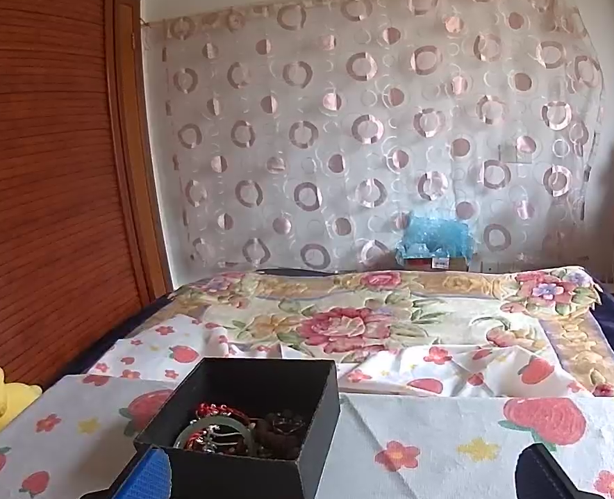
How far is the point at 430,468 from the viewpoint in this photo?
0.279 metres

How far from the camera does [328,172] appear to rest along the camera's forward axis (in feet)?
6.968

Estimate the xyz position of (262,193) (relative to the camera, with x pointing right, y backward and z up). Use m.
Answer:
(-0.235, -2.237, 0.297)

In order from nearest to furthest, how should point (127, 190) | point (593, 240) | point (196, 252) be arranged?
point (127, 190)
point (593, 240)
point (196, 252)

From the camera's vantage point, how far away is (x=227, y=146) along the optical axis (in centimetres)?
221.6

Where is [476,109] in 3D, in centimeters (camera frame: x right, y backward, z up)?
(78.3, -186.5, 69.9)

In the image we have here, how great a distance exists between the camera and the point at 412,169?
6.688ft

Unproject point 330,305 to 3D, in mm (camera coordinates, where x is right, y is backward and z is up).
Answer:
(74, -1326, -174)

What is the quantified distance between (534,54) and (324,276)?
57.86 inches

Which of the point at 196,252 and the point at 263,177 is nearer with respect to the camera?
the point at 263,177

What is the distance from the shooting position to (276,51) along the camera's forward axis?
6.660 ft

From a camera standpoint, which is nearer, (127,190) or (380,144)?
(127,190)

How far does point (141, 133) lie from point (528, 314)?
6.878 ft

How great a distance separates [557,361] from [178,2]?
247.3cm

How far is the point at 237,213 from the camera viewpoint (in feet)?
7.533

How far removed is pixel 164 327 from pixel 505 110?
173.8 cm

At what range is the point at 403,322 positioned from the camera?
45.46 inches

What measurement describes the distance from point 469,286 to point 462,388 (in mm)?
580

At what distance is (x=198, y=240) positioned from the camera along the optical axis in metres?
2.390

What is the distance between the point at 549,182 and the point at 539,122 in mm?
297

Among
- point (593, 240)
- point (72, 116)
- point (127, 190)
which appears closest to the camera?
point (72, 116)

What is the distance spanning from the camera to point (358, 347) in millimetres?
1043
